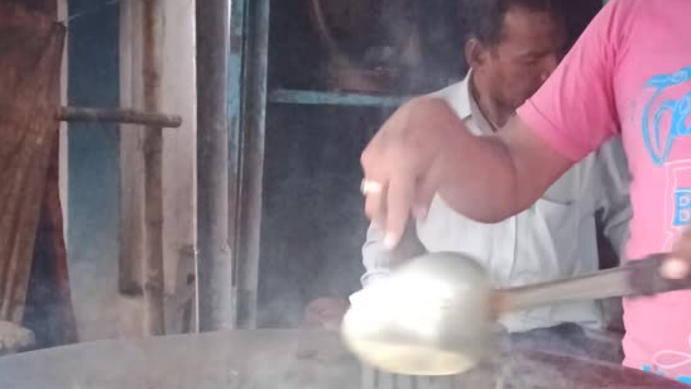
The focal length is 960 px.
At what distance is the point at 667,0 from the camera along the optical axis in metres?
1.46

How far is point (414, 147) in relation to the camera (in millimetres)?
1375

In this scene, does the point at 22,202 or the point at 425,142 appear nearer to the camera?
the point at 425,142

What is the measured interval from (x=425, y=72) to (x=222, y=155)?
86cm

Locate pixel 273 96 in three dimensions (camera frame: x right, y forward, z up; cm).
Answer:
(-21, 280, 29)

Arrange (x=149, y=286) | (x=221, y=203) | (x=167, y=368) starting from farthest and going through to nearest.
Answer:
(x=149, y=286) > (x=221, y=203) > (x=167, y=368)

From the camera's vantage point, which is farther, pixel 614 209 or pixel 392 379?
pixel 614 209

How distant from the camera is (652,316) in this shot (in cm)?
135

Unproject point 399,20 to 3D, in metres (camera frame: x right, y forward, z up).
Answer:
(0.17, 2.93, 0.53)

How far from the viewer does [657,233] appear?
137 cm

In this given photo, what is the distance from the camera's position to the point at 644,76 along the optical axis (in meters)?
1.43

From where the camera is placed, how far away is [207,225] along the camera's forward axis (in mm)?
2489

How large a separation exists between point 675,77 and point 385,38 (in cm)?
160

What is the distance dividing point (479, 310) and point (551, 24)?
1.76 m

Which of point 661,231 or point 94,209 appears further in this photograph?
point 94,209

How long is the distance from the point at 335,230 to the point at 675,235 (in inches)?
71.7

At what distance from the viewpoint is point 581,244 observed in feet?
9.52

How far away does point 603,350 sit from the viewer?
9.15 ft

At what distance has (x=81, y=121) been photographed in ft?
9.09

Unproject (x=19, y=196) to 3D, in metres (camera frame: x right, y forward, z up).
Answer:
(-0.86, 2.51, 0.00)

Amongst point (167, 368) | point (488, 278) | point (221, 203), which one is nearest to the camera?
point (488, 278)

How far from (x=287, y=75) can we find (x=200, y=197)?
1.84 feet

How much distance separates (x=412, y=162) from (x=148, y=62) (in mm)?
1781
